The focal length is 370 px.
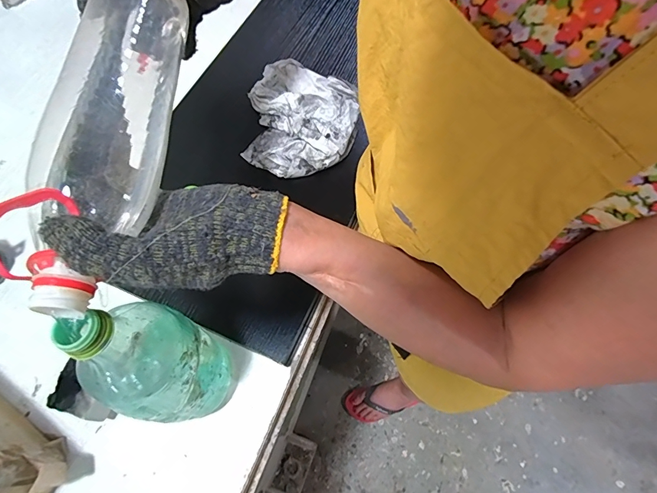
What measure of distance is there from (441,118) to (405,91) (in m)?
0.02

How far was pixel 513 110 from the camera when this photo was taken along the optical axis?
0.13 meters

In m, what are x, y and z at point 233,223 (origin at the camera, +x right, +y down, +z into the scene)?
(-0.058, -0.014, 0.226)

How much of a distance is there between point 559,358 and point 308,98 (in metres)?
0.40

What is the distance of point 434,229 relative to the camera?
0.19 metres

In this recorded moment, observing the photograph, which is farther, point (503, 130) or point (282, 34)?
point (282, 34)

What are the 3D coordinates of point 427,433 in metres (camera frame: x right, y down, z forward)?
(0.313, 0.589, 1.175)

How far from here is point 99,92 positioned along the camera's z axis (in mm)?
295

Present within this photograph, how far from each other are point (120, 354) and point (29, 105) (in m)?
0.54

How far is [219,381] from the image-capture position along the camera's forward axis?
1.201ft

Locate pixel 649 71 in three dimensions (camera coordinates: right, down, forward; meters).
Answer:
(0.089, -0.049, 0.104)

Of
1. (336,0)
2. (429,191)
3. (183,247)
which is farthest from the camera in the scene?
(336,0)

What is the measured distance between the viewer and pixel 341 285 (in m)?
0.25

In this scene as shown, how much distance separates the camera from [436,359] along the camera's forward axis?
245 millimetres

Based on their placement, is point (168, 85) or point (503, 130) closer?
point (503, 130)

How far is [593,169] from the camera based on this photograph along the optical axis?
4.96 inches

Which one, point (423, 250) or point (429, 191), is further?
point (423, 250)

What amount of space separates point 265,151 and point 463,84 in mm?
391

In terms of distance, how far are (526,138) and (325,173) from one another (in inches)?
14.22

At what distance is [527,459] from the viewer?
114.2 cm

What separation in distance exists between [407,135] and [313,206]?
29.6cm

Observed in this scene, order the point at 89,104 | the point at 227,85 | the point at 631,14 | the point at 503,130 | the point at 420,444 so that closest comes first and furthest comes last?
the point at 631,14
the point at 503,130
the point at 89,104
the point at 227,85
the point at 420,444

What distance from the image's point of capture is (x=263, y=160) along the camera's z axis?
491 mm
